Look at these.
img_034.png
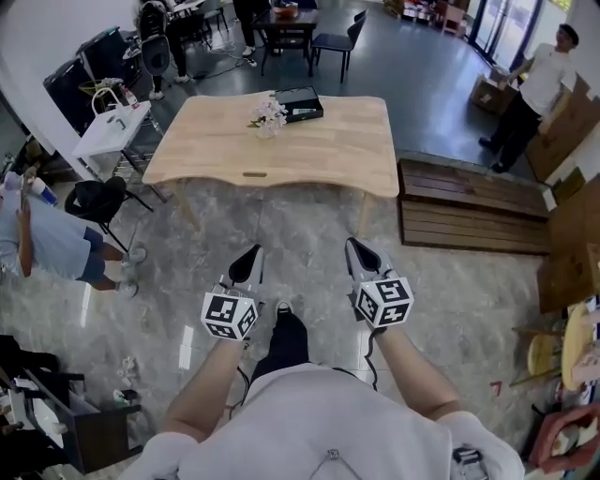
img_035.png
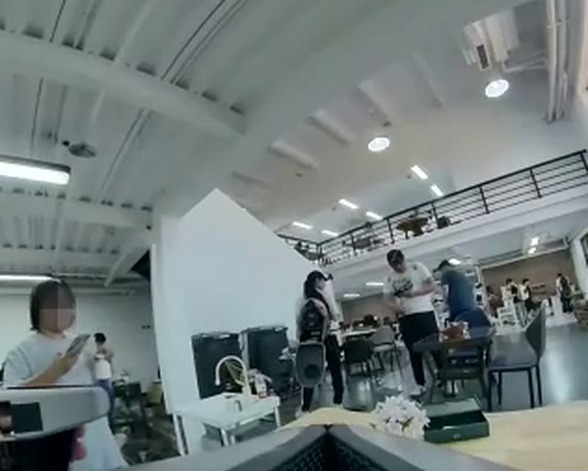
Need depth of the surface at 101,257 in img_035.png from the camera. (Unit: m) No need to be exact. around 4.3 metres
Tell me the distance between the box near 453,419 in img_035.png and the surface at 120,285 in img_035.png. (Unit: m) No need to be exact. around 5.7 metres
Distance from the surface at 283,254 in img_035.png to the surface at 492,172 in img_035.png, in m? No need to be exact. around 5.3 metres
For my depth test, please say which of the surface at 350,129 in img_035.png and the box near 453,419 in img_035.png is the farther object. the surface at 350,129 in img_035.png
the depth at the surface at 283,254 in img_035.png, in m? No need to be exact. around 5.3 metres
